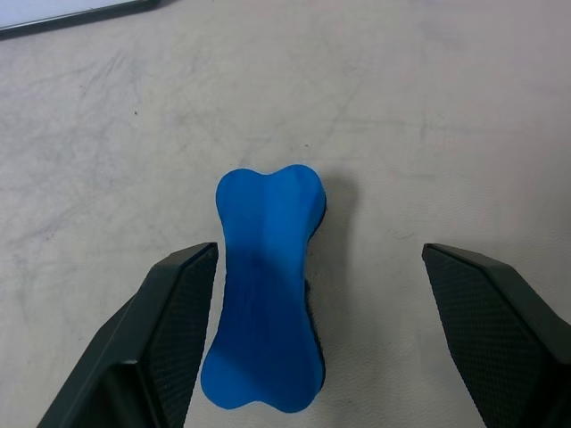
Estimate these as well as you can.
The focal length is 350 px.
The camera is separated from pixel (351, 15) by 14.8 centimeters.
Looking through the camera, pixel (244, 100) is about 14.3 centimeters away.
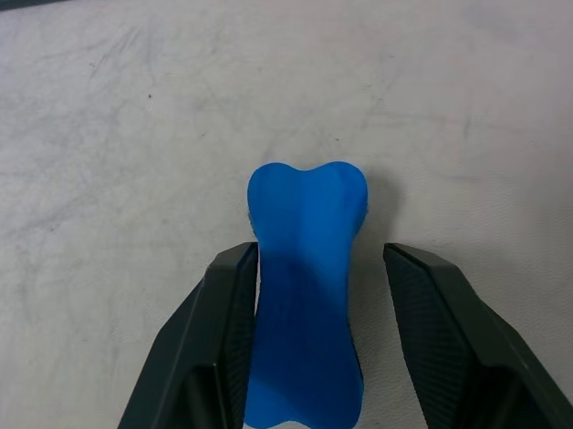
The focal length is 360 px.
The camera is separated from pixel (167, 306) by 11.4 centimeters.
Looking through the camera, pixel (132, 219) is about 12.3 centimeters away.
